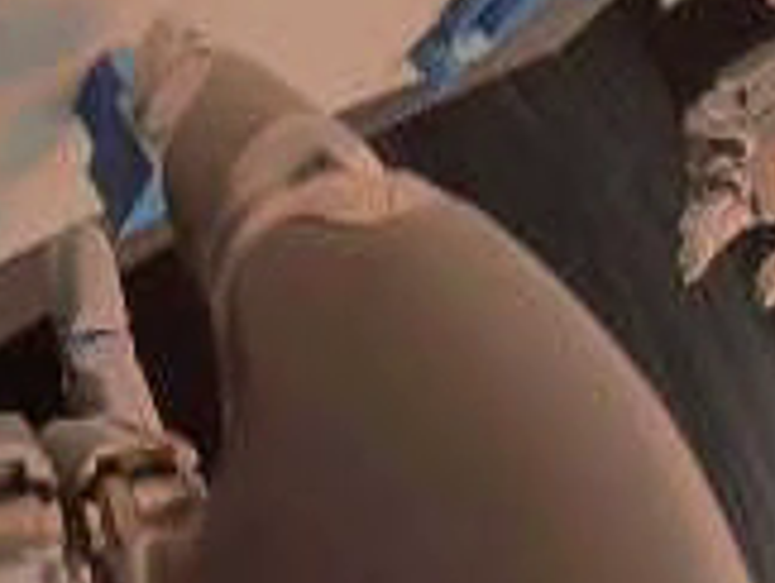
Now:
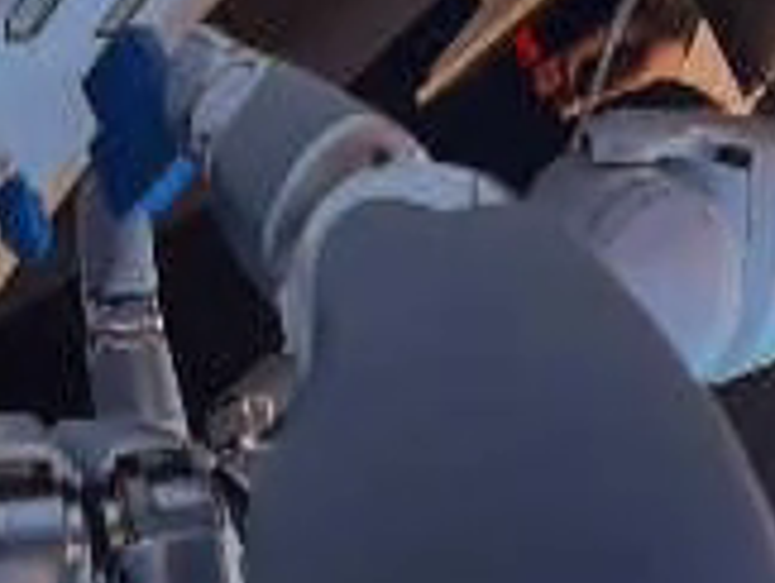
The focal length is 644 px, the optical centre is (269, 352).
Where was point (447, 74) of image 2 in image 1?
out of view
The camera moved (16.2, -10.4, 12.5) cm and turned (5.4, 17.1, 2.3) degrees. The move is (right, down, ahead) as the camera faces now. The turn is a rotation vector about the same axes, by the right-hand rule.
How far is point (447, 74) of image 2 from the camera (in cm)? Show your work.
Same point in image 1: out of view, so can't triangulate
Depth ≈ 163.4 cm
